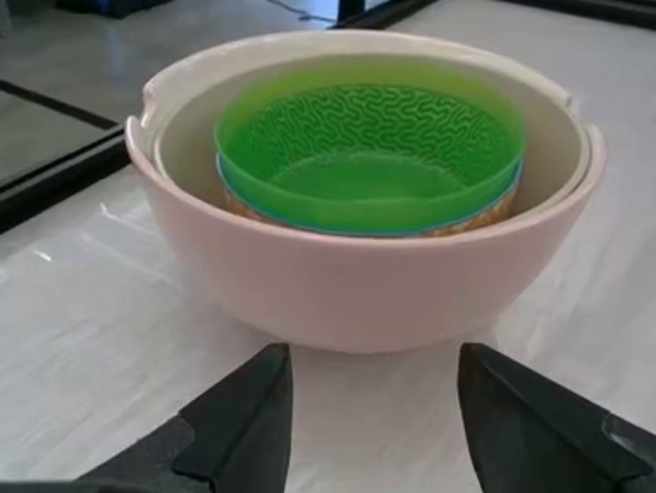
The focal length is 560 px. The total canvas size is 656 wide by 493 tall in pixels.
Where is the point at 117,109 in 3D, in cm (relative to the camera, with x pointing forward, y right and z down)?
(192.6, -72.2, -46.8)

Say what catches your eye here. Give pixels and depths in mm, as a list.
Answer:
- pale pink-cream bowl (362, 295): 178 mm
- bright green bowl (372, 142): 292 mm

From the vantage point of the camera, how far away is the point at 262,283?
7.27 inches

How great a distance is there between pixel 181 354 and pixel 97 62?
234.2 cm

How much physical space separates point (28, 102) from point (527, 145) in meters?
2.199

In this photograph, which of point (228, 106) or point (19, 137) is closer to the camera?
point (228, 106)

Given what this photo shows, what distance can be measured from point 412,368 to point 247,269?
10.8cm

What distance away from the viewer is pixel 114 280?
0.971 ft

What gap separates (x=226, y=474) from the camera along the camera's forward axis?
0.060 metres

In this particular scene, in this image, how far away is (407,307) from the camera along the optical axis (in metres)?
0.183

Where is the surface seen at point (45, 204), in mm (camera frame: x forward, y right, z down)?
(343, -175, -26)

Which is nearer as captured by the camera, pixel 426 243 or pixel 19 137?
pixel 426 243

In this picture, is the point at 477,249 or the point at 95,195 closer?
the point at 477,249

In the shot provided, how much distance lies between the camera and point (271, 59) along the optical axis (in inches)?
11.22

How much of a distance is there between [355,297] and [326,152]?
0.421ft

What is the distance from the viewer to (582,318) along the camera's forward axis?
0.285 meters

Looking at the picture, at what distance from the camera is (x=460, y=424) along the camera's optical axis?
23.0 centimetres

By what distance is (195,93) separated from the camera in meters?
0.258
